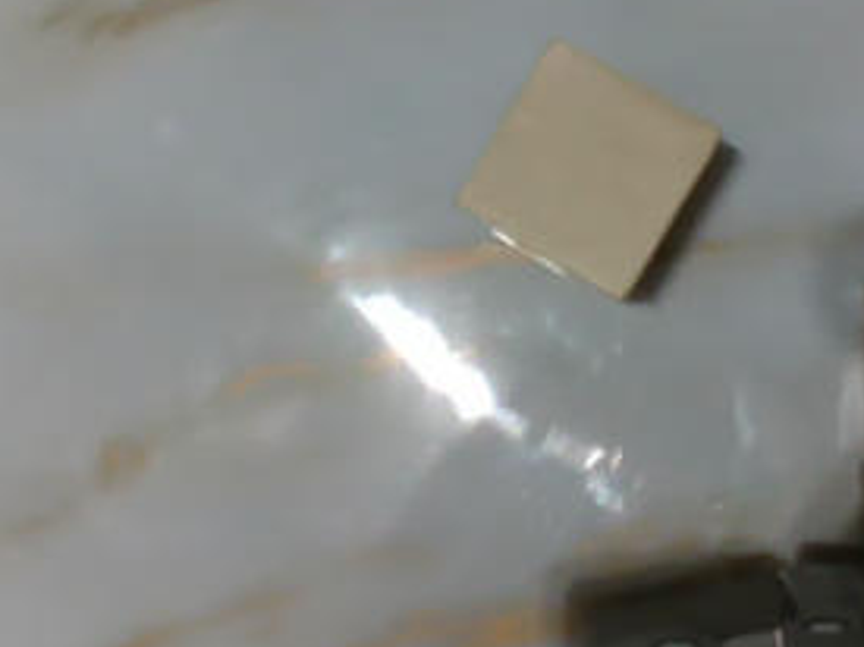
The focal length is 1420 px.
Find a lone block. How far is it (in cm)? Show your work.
Location: (592, 171)
Opposite edges: (539, 256), (640, 83)
Apparent span = sqrt((640 - 539)^2 + (256 - 83)^2) = 200 px
Real span ≈ 3.0 cm
Depth = focal length * real span / apparent span = 1420 * 3.0 / 200 = 21.3 cm
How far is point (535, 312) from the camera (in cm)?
23.9
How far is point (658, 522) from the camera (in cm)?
23.7
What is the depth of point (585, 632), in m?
0.236
